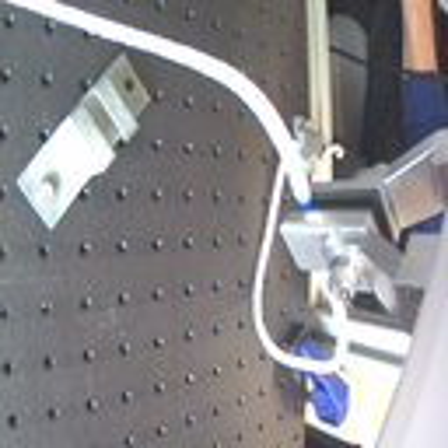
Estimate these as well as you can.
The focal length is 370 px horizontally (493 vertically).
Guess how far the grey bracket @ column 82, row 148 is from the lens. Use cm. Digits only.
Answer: 19.3
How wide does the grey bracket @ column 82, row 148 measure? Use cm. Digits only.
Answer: 3.0
